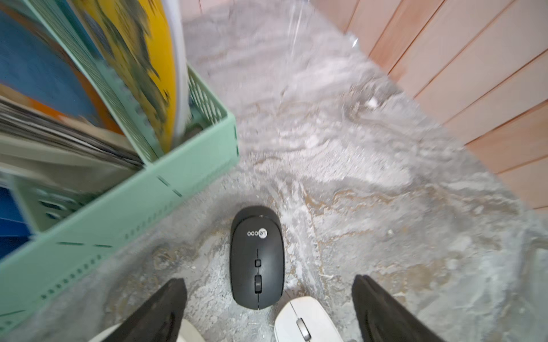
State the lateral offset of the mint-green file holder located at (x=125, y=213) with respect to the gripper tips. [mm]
Left 122 millimetres
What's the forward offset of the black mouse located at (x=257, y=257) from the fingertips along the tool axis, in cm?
7.6 centimetres
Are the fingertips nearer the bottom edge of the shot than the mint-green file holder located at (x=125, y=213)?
Yep
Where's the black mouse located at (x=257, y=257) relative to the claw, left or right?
Left
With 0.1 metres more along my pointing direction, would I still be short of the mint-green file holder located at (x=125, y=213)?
Nope
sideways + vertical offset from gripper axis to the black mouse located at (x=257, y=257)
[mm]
Left 12 millimetres; down 71 millimetres
